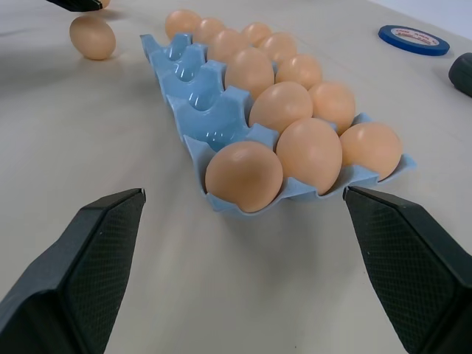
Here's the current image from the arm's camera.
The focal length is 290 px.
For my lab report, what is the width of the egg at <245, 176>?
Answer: Approximately 39 millimeters.
